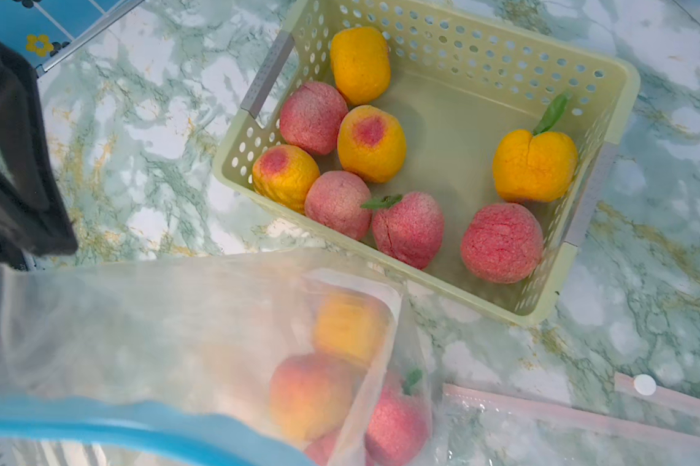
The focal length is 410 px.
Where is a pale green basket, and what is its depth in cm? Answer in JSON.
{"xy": [481, 73], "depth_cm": 38.6}
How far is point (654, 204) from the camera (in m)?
0.375
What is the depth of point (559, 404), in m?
0.351
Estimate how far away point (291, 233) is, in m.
0.415
